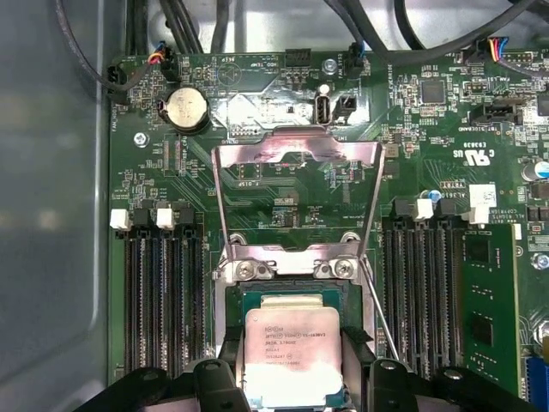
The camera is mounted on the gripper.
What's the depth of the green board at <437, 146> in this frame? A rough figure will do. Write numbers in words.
Seventeen centimetres
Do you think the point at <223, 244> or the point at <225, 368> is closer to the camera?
The point at <225, 368>
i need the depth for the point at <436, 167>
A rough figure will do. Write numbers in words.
Seventeen centimetres
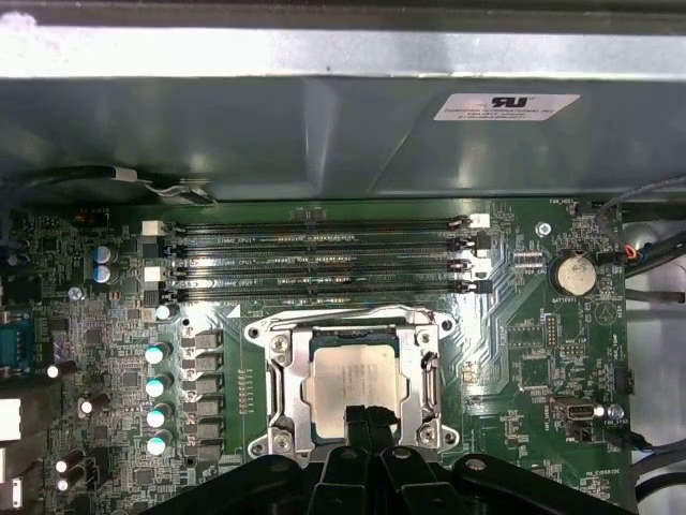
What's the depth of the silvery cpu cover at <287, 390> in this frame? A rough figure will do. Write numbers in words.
Twenty centimetres
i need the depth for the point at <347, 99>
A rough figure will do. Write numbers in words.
Ten centimetres
